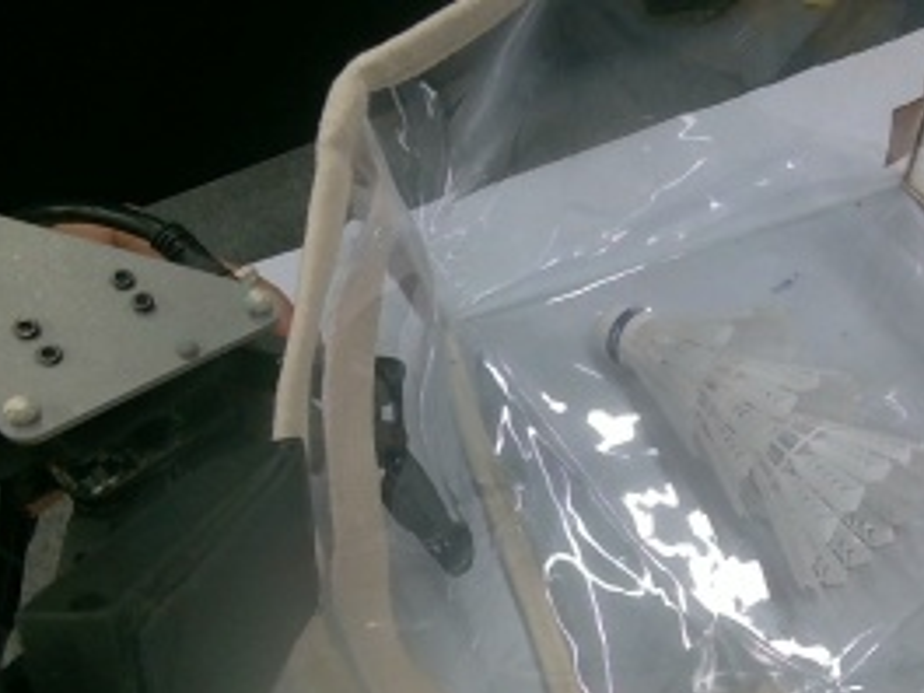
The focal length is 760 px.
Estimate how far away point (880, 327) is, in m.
0.33
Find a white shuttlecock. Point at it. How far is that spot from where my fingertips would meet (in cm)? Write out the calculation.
Where the fingertips would meet: pixel (639, 463), depth ≈ 11.2 cm
White shuttlecock: pixel (824, 477), depth ≈ 29.4 cm
Ahead = object depth - fingertip depth = 29.4 - 11.2 = 18.2 cm
Right of the fingertips ≈ 8.6 cm
Down from the fingertips ≈ 1.6 cm
Distance = √(ahead² + right² + down²) = √(18.2² + 8.6² + 1.6²) = 20.2 cm
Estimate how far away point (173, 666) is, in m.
0.06
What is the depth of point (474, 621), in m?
0.28
